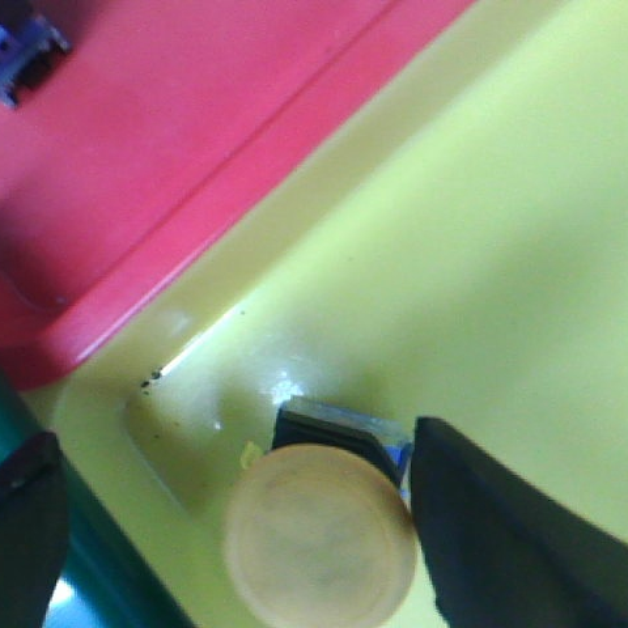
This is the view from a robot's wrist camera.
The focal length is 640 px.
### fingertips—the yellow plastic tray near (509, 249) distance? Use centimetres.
About 11.9 cm.

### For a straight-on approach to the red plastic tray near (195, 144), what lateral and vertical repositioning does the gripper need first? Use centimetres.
Left: 1.5 cm; up: 4.4 cm.

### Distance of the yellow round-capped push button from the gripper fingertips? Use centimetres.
About 1.6 cm.

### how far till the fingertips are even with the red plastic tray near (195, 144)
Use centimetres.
About 11.4 cm.

